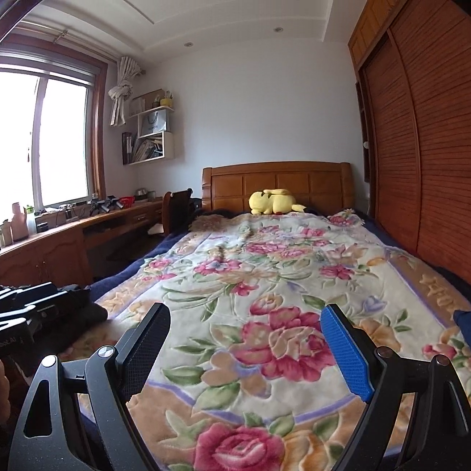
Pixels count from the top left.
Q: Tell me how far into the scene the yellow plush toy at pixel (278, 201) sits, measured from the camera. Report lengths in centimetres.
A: 168.0
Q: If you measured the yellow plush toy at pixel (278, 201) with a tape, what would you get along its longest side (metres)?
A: 0.360
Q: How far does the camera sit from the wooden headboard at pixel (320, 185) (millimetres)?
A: 1811
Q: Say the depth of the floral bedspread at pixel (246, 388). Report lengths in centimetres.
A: 34.5
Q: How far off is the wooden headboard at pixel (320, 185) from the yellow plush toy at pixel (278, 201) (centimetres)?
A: 45.2
